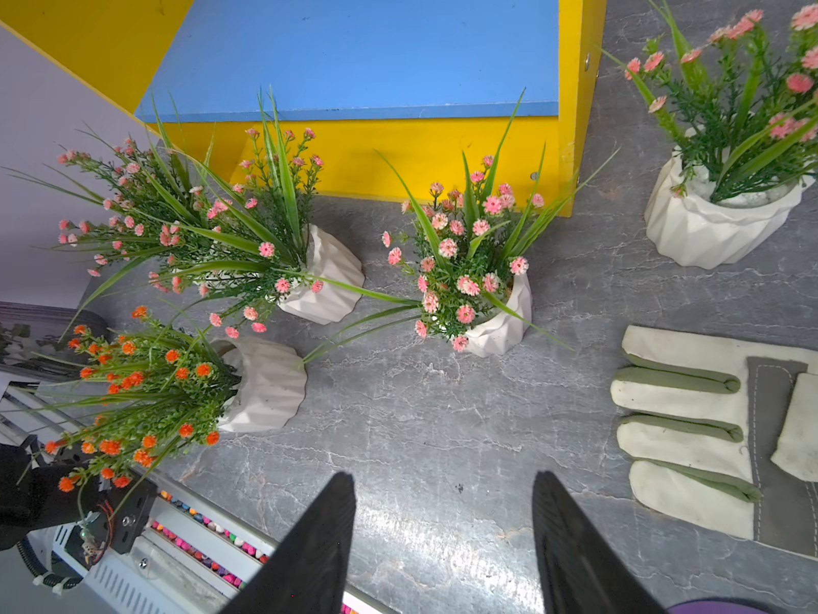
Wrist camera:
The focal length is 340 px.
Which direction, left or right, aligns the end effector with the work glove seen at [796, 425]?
Right
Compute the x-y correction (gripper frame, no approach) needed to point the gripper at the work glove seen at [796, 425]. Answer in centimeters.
Right: 25.3 centimeters, down: 9.7 centimeters
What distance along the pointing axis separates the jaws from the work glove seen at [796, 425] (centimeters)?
12.1 centimeters
